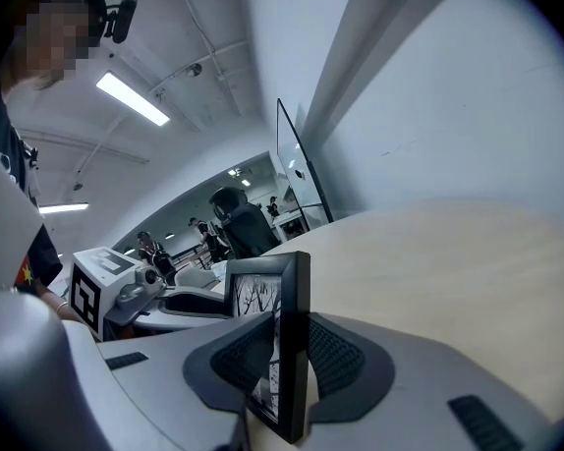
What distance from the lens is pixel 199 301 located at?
160mm

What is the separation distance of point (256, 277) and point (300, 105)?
120.7 cm

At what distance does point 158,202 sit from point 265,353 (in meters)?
3.75

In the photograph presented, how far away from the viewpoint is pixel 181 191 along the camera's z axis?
2.69 m

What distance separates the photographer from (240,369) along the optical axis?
0.06 meters

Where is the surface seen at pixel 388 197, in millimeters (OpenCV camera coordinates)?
(581, -161, 693)

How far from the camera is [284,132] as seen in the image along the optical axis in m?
1.13

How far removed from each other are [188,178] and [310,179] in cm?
269.5

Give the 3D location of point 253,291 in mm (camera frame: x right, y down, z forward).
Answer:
(-26, 57, 119)

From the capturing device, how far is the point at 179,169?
2.58 meters

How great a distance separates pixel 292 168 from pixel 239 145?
5.714 ft

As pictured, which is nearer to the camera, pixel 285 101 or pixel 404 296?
pixel 404 296

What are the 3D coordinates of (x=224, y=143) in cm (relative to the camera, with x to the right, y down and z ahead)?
(-110.0, -156.1, 256.9)

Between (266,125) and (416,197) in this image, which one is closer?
(416,197)

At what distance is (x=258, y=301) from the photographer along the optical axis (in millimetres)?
114

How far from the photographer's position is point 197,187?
2.75 meters

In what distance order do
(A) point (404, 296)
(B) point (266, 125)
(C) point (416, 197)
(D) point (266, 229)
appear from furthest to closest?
(B) point (266, 125) → (D) point (266, 229) → (C) point (416, 197) → (A) point (404, 296)

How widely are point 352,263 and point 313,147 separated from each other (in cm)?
140.5

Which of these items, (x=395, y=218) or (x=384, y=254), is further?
(x=395, y=218)

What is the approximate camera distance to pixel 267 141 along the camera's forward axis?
262.1cm

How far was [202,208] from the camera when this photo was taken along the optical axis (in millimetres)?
3628

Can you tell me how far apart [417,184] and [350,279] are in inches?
21.90

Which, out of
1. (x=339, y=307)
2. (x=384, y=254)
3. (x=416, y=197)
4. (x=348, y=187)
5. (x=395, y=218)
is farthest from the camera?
(x=348, y=187)
